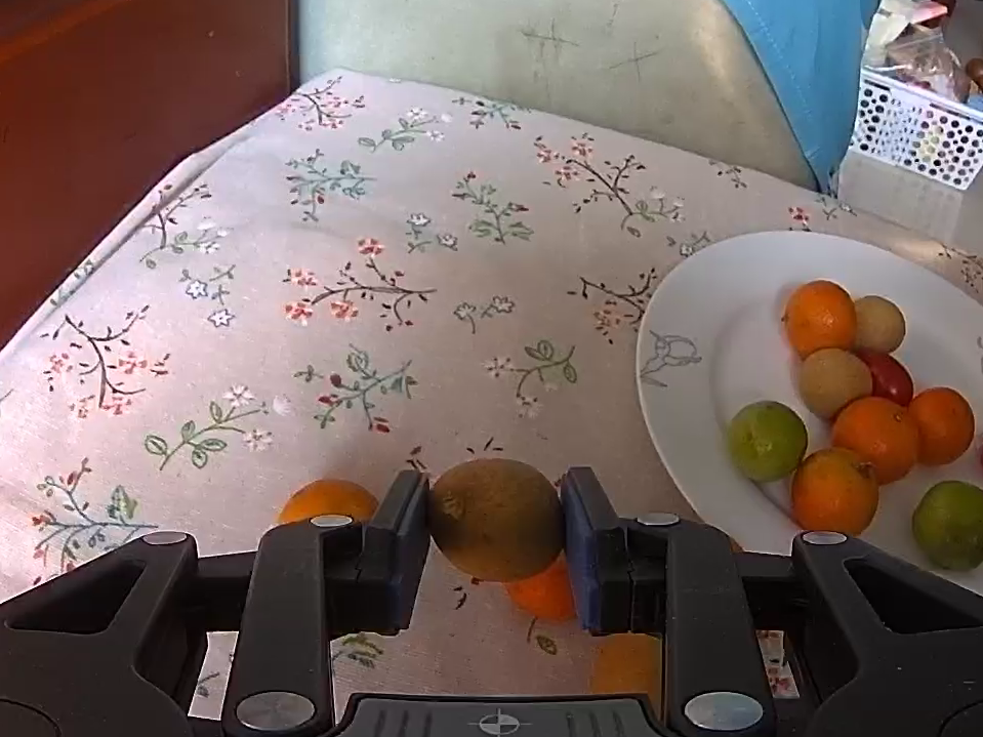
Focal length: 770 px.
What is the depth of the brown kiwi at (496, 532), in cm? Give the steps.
True span ≈ 2.5 cm
Endpoints: (496, 458), (496, 581)
Span in pixels = 581 - 458 = 123 px
Depth = focal length * true span / span in pixels = 770 * 2.5 / 123 = 15.7 cm
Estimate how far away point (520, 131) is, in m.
0.404
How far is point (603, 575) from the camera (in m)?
0.109
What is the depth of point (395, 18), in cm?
42.2
